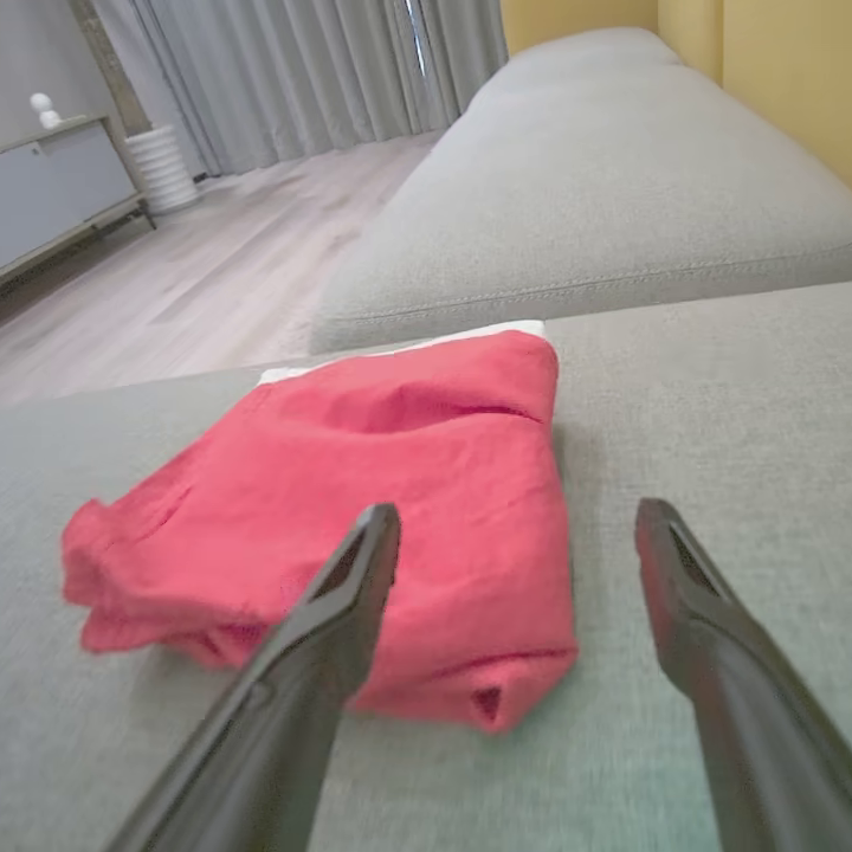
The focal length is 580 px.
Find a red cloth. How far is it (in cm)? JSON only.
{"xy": [410, 430], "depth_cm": 21.8}
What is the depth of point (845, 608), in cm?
17.3
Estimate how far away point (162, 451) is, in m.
0.317
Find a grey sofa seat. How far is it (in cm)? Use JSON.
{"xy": [610, 193], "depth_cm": 57.8}
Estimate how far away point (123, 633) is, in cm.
17.7
